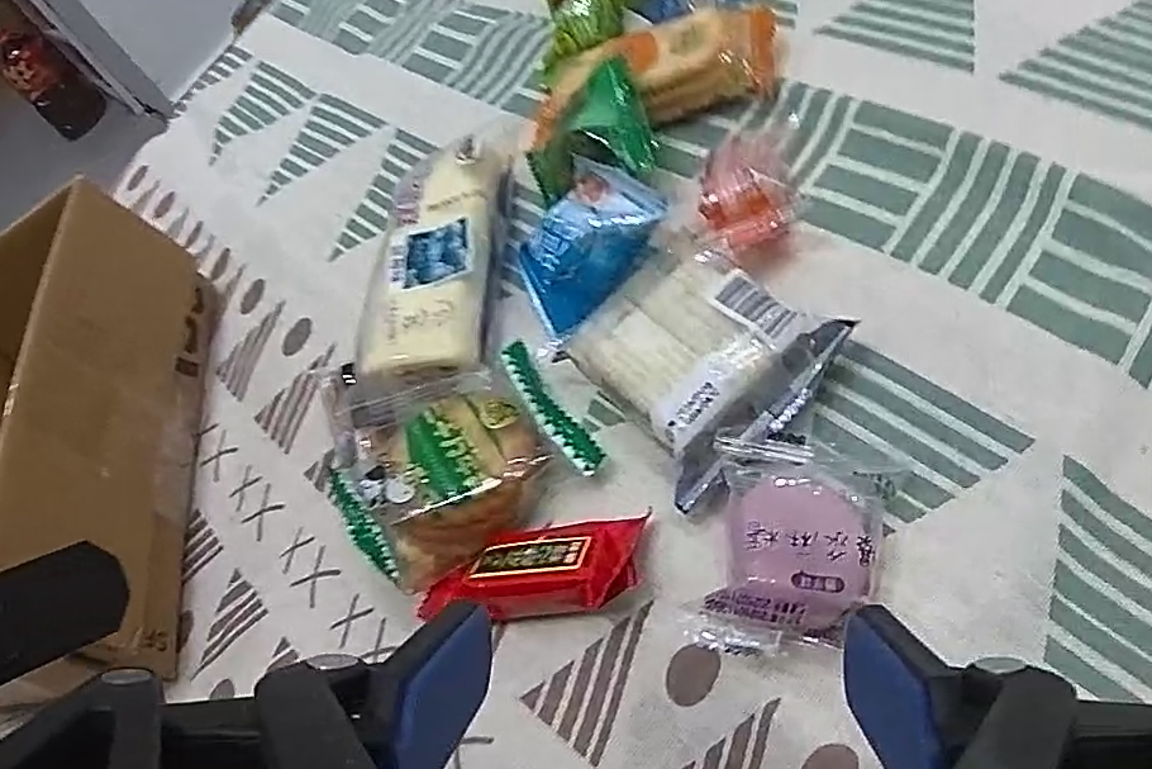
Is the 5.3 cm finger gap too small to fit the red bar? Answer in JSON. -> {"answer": false}
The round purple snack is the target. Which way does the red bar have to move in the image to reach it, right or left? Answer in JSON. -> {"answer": "right"}
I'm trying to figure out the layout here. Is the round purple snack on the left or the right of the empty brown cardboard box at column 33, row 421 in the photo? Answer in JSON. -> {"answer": "right"}
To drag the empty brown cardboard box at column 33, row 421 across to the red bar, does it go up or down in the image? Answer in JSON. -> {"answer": "down"}
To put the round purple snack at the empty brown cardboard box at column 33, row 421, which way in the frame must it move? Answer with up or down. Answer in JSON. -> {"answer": "up"}
